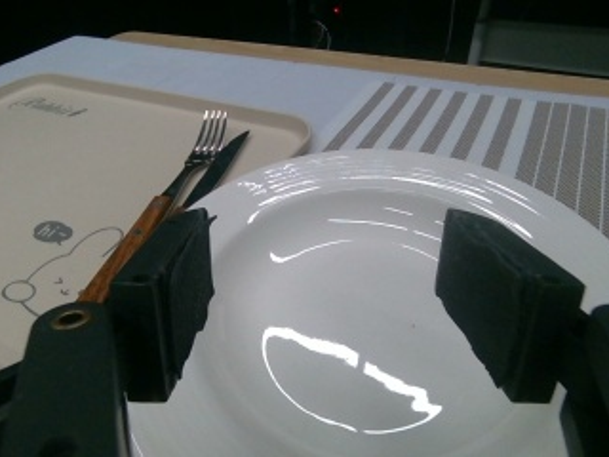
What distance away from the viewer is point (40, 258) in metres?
0.25

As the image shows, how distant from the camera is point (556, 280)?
71mm

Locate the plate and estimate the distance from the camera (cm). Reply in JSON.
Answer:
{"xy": [366, 286], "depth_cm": 20.6}

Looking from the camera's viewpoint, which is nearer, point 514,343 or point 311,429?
point 514,343

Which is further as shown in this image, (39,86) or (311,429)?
(39,86)

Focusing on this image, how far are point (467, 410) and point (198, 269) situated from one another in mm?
125

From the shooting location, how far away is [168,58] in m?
0.51

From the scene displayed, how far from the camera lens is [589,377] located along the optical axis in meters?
0.07

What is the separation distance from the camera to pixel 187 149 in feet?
1.08

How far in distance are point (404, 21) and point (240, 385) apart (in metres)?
1.74

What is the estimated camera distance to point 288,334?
0.616ft

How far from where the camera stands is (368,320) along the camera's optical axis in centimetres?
19.2

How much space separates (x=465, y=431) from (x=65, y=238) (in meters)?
0.25

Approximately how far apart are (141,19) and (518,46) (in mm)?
1222

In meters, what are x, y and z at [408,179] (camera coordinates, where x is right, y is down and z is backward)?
(0.057, -0.027, -0.230)

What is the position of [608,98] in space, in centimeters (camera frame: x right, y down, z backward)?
(24.9, -10.7, -34.4)

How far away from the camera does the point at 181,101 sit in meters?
0.38

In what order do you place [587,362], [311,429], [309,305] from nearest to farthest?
[587,362] → [311,429] → [309,305]
